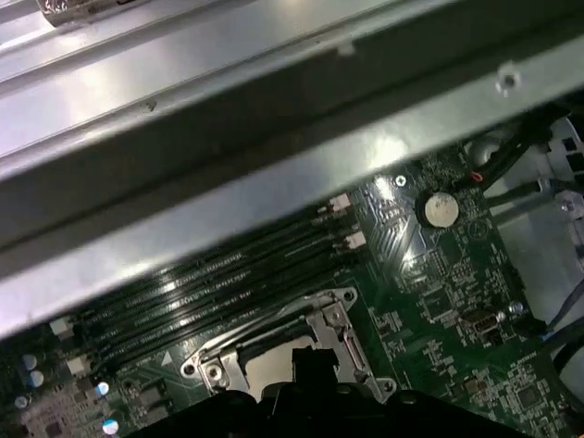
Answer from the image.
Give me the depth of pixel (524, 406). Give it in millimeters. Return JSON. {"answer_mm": 213}
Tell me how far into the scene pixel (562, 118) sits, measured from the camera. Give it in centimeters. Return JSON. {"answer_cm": 21.8}
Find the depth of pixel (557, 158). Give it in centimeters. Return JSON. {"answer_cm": 23.1}
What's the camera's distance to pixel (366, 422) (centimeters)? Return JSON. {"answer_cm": 9.9}
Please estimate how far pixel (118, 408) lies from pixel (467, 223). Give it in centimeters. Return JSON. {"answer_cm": 21.9}
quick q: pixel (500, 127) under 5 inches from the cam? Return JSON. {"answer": false}
